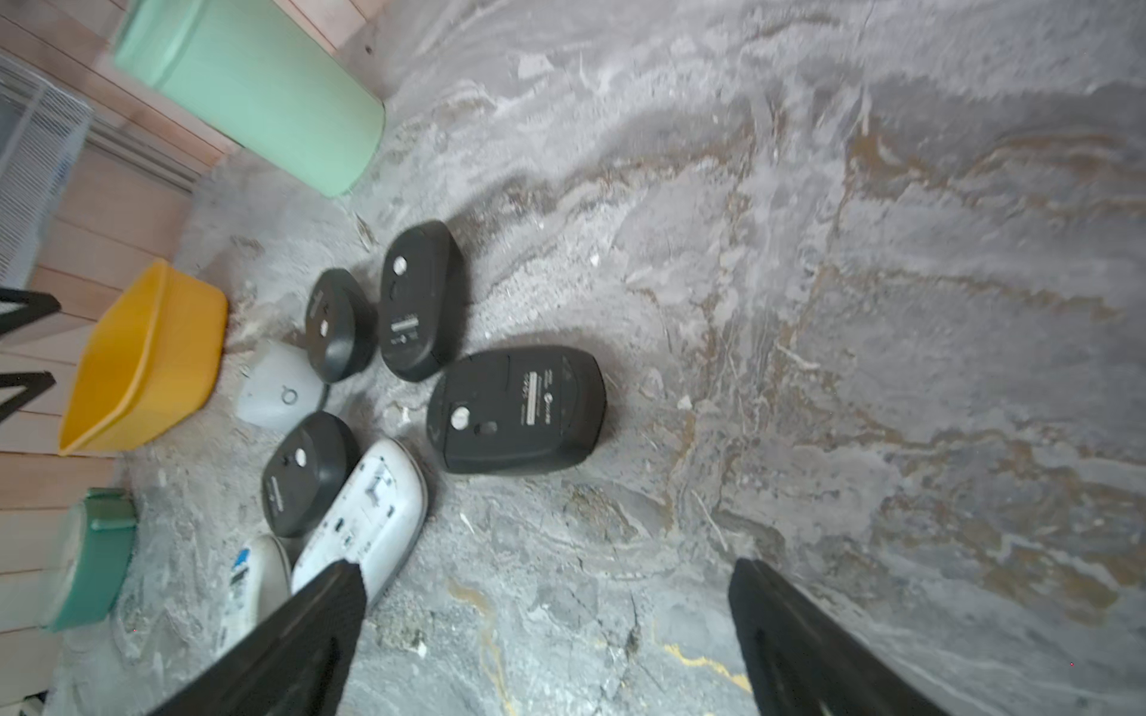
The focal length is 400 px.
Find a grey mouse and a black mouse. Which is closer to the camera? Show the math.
Grey mouse: at (279, 392), depth ≈ 30.2 cm
Black mouse: at (517, 410), depth ≈ 18.6 cm
Compare the depths: 18.6 < 30.2
Closer to the camera: black mouse
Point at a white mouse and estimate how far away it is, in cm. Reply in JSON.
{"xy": [365, 514], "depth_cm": 22.7}
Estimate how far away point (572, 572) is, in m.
0.184
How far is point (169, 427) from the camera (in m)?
0.457
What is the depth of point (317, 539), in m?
0.240
